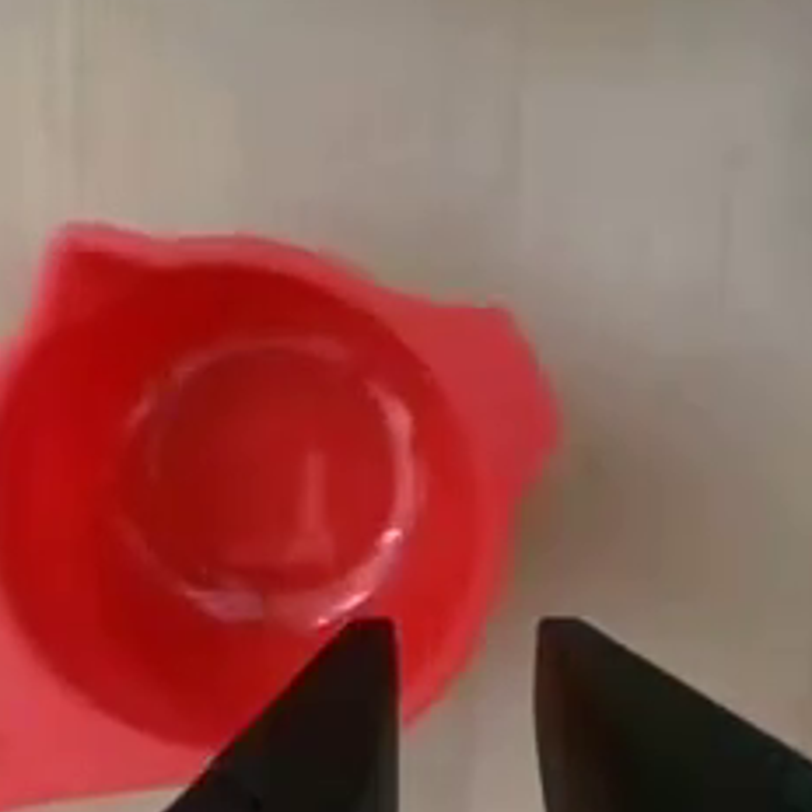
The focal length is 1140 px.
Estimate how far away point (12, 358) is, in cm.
11.4
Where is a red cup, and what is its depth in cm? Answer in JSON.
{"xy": [222, 474], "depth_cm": 13.7}
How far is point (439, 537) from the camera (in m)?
0.134
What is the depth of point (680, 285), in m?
0.148
